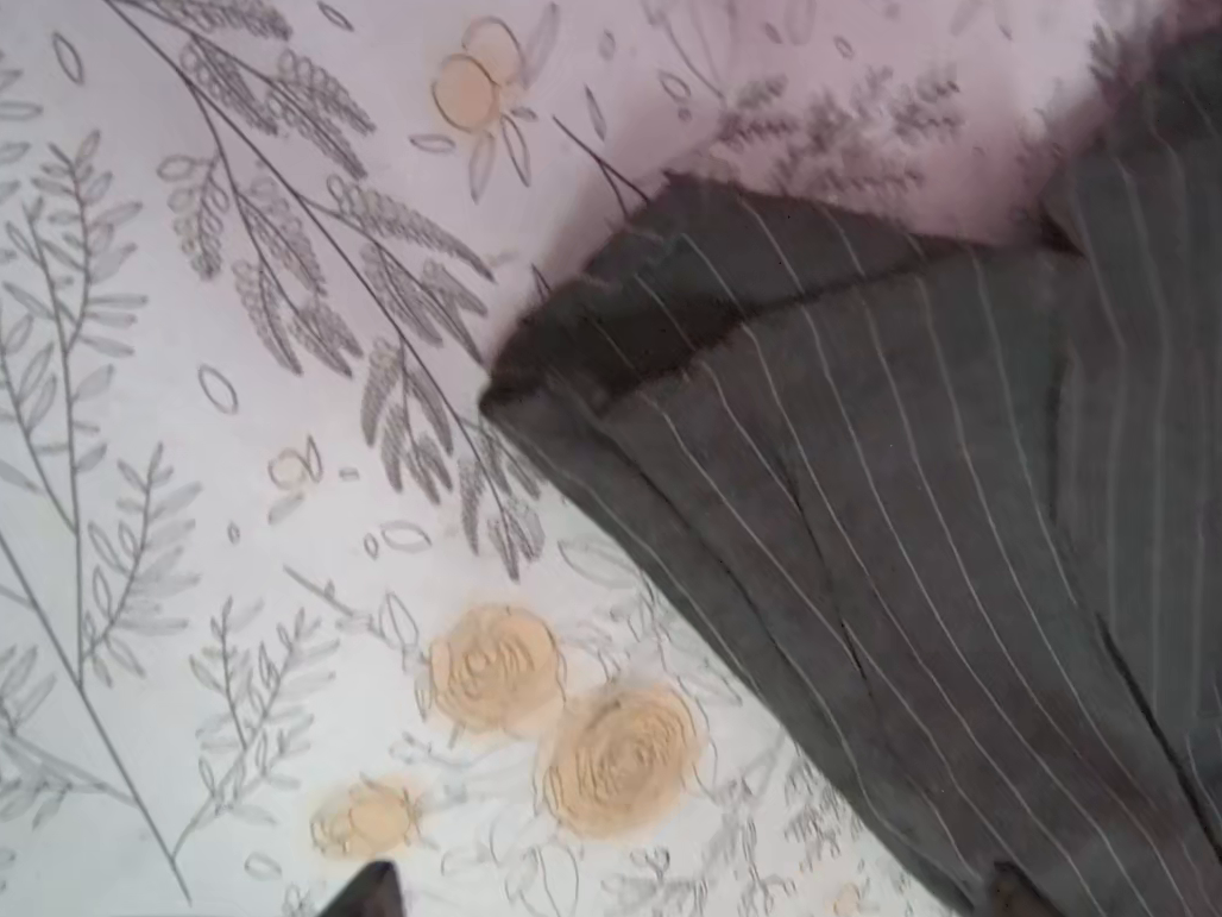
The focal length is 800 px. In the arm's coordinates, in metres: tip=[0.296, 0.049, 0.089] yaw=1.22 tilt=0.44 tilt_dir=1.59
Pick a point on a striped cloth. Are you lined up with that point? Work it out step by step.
Striped cloth: at (1167, 529)
Going straight down, the gripper lands at: (528, 594)
Error right in the picture ≈ 0.177 m
Error up in the picture ≈ -0.012 m, ignoring height (the point only appears above the landing spot because of the viewpoint)
Picture right, in the arm's axes = (cos(yaw), sin(yaw)) = (cos(1.22), sin(1.22)) = (0.344, 0.939)
Picture up, in the arm's axes = (-sin(yaw), cos(yaw)) = (-0.939, 0.344)
Move = error right × picture right + error up × picture up = 0.177 × (0.344, 0.939) + (-0.012) × (-0.939, 0.344) = (0.072, 0.162) m
New position = tip + move = (0.296, 0.049) + (0.072, 0.162) = (0.368, 0.211) m
Length of the move = √(0.072² + 0.162²) = 0.177 m
Lined up (within 0.02 m)? 0.177 ≥ 0.02, so no
